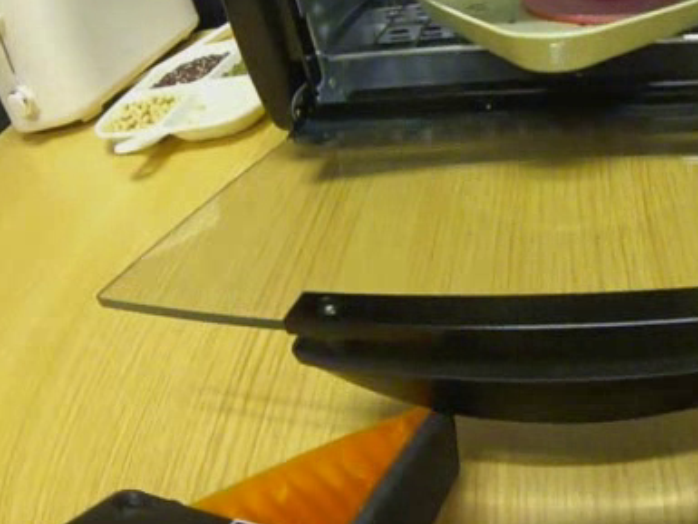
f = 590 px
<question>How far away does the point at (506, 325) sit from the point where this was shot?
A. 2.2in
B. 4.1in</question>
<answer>B.</answer>
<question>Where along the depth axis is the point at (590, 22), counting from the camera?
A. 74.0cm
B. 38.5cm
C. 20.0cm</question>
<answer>C.</answer>
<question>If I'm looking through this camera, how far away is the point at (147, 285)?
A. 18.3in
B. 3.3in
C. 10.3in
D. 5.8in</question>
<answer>C.</answer>
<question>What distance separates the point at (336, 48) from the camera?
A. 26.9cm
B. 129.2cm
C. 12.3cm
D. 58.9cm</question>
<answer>A.</answer>
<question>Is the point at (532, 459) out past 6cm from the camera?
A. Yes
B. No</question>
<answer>A.</answer>
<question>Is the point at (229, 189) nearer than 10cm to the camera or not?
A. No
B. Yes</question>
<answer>A.</answer>
